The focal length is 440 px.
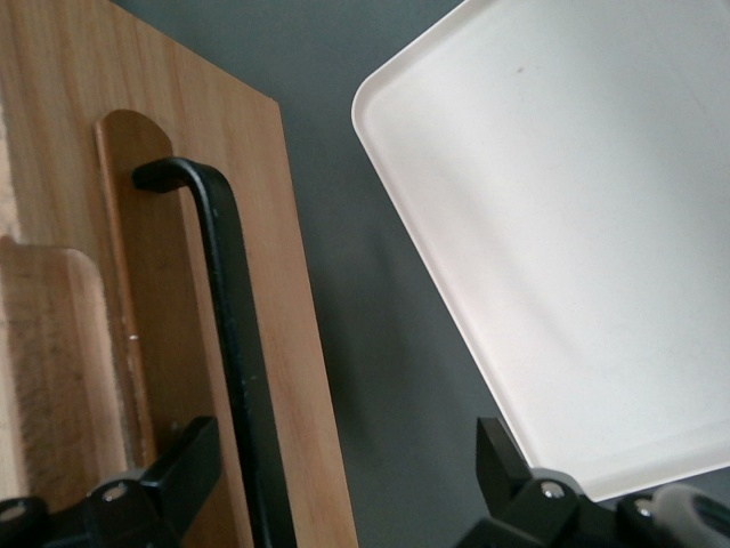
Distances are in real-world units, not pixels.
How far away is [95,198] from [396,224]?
28.2cm

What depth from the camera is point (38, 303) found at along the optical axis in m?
0.118

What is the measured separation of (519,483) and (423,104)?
1.097 feet

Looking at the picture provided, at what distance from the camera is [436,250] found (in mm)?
376

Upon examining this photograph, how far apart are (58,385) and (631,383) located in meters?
0.346

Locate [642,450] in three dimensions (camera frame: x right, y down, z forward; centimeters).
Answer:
(20.0, 12.9, 31.9)

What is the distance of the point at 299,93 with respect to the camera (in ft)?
1.393

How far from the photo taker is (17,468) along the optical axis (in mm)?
107

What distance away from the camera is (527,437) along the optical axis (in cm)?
35.1

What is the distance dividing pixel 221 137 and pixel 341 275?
0.233 m

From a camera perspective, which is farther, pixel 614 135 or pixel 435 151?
pixel 435 151

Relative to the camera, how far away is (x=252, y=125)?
218 millimetres

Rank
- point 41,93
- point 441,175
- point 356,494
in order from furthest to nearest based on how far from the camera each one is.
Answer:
point 356,494
point 441,175
point 41,93

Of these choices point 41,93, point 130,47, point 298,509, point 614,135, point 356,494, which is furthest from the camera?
point 356,494

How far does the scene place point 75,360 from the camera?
124 millimetres

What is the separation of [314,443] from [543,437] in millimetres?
219

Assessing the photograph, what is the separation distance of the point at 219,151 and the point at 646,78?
301 mm

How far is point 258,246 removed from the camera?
0.203 meters

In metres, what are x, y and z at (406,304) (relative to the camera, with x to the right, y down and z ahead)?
(0.032, 0.026, 0.390)

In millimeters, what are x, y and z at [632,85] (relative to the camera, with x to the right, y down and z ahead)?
(189, -137, 314)

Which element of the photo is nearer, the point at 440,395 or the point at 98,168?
the point at 98,168

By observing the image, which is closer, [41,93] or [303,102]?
[41,93]

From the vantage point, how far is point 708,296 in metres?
0.300
